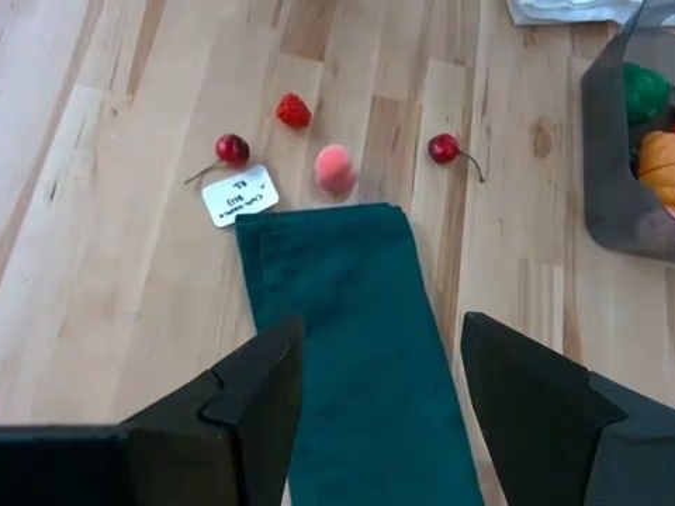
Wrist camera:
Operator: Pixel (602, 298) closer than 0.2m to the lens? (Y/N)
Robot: N.
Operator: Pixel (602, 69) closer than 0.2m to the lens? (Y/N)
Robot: N.
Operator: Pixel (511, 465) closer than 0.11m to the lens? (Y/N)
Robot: Y.
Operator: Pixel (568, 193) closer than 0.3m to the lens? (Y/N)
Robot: N.
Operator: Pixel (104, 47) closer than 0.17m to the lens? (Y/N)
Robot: N.
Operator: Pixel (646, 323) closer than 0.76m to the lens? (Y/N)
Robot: Y.
